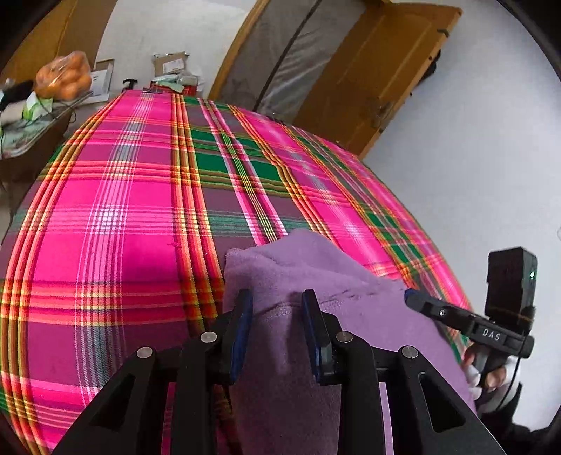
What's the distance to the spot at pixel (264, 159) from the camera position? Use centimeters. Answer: Its depth is about 30.2 cm.
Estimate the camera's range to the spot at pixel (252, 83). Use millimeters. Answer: About 1453 mm from the camera.
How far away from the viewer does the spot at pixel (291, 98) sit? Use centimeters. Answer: Depth: 166.3 cm.
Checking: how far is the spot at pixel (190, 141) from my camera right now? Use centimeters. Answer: It's 25.0 cm away.
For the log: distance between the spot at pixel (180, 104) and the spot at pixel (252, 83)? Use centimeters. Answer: Just about 152.4 cm.
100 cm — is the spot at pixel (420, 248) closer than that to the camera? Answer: yes
